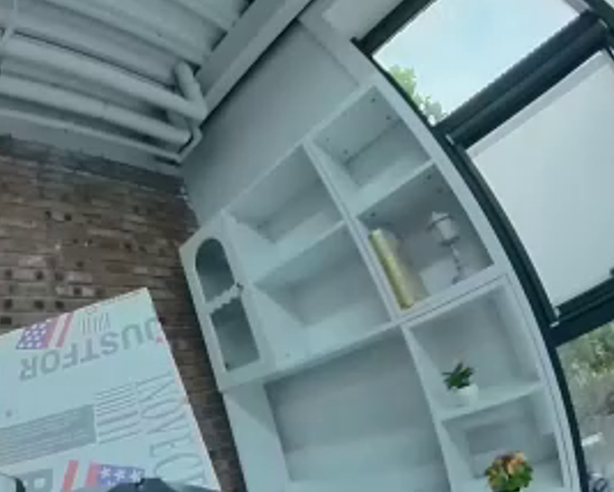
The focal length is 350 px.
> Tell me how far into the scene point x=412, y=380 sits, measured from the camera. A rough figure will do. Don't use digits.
One thousand two hundred millimetres
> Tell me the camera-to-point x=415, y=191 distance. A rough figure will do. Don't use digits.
One thousand eighty-four millimetres
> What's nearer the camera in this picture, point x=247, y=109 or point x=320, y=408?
Point x=320, y=408
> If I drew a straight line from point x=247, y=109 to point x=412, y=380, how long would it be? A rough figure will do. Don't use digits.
One thousand four hundred forty-eight millimetres
